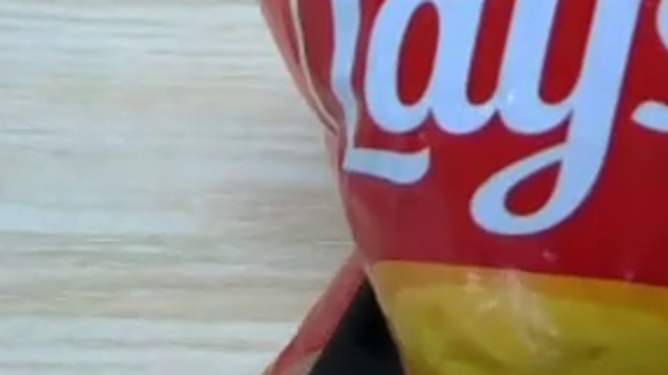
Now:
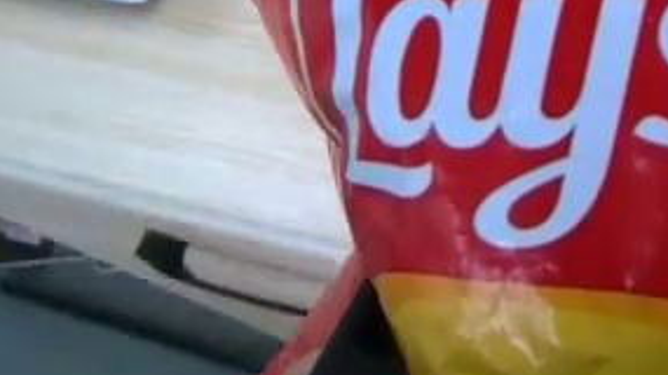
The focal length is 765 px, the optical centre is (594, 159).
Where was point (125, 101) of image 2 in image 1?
out of view
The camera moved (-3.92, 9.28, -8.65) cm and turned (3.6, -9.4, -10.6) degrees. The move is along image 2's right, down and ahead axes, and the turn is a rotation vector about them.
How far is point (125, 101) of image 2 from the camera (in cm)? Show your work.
In image 1: out of view, so can't triangulate
Estimated depth: about 30.1 cm
